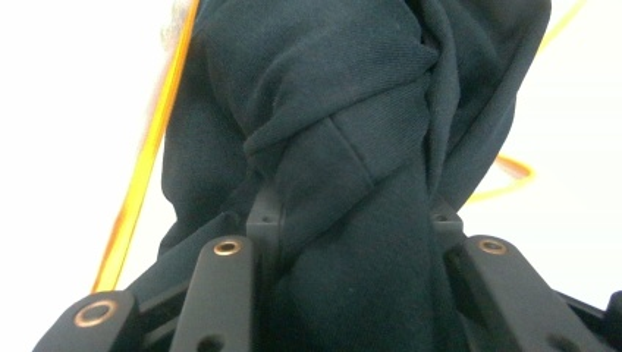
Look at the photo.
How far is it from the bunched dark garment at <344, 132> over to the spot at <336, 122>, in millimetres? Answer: approximately 3 mm
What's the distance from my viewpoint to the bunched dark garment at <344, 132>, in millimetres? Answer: approximately 69 mm
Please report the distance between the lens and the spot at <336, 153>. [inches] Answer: approximately 2.8 in
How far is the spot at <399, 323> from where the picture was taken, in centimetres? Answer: approximately 6.3 cm
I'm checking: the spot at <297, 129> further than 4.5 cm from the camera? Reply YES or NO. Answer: YES
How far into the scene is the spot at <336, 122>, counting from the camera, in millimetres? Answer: approximately 69 mm
